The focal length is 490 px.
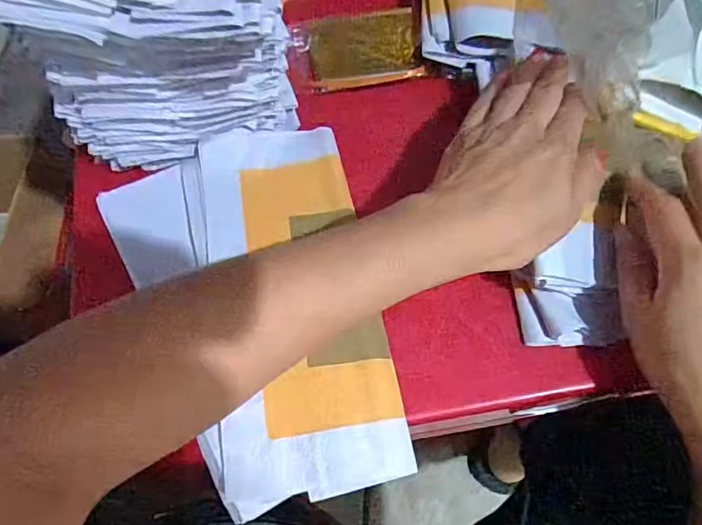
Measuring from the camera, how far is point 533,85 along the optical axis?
12.50 inches

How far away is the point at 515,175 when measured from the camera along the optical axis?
26.9 cm

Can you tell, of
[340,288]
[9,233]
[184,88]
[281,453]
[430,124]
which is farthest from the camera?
[9,233]

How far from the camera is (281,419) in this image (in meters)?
0.279

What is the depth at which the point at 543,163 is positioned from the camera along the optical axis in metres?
0.273

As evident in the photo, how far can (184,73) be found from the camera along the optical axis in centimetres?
29.0

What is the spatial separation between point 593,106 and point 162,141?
0.296 meters

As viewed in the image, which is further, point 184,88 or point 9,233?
point 9,233

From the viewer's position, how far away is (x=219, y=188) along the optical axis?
13.51 inches

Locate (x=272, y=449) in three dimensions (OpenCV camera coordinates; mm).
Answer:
(-44, 105, 274)

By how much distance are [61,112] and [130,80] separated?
0.197ft

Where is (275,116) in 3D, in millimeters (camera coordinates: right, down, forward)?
(-55, -106, 359)

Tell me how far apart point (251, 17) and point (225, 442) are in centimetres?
22.5

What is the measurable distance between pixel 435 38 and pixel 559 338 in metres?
0.235

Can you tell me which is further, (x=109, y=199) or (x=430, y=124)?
(x=430, y=124)

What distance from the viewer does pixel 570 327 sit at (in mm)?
308

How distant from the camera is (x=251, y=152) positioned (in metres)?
0.350

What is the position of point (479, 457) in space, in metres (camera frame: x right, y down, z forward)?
(0.192, 0.293, 0.739)

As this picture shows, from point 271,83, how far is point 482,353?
22.3 centimetres

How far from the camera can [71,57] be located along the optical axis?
0.263m

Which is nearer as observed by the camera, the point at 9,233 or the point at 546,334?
the point at 546,334

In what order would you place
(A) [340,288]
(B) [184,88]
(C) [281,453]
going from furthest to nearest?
(B) [184,88] > (C) [281,453] > (A) [340,288]

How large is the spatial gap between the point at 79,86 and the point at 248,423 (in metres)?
0.216
